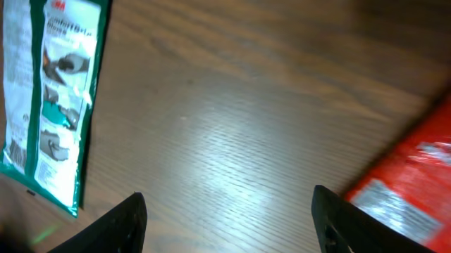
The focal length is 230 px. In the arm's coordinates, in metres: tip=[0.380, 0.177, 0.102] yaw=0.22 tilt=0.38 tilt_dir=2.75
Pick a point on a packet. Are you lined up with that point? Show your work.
Packet: pixel (53, 28)
Going straight down, the gripper lands at: (263, 140)
Offset right in the image ≈ -0.206 m
Offset up in the image ≈ 0.099 m
Image right, in the arm's axes = (cos(yaw), sin(yaw)) = (cos(0.22), sin(0.22)) = (0.976, 0.218)
Image up, in the arm's axes = (-sin(yaw), cos(yaw)) = (-0.218, 0.976)
Move = offset right × image right + offset up × image up = -0.206 × (0.976, 0.218) + 0.099 × (-0.218, 0.976) = (-0.223, 0.052) m
Target = tip + move = (0.380, 0.177) + (-0.223, 0.052) = (0.157, 0.229) m
Distance to move = √((-0.223)² + 0.052²) = 0.229 m
Lined up (within 0.02 m)? 0.229 ≥ 0.02, so no
